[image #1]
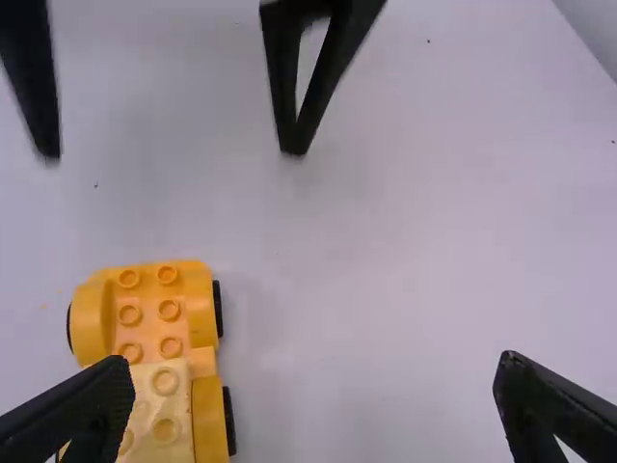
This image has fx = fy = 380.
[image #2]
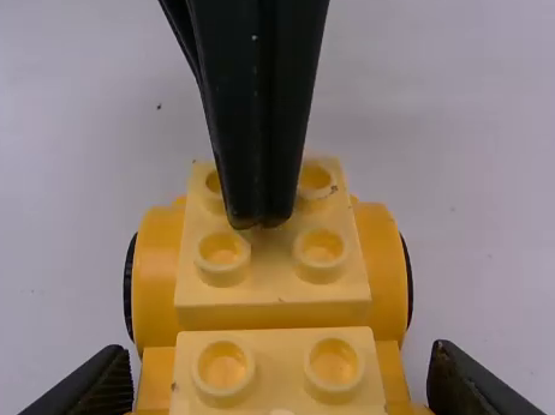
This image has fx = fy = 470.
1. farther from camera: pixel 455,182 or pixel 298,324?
pixel 455,182
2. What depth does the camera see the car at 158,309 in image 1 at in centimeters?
15.8
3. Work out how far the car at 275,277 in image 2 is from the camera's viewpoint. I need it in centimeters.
8.1
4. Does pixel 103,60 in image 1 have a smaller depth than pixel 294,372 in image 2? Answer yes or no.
No.
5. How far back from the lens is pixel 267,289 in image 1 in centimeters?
19.7
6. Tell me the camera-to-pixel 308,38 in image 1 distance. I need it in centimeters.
29.6
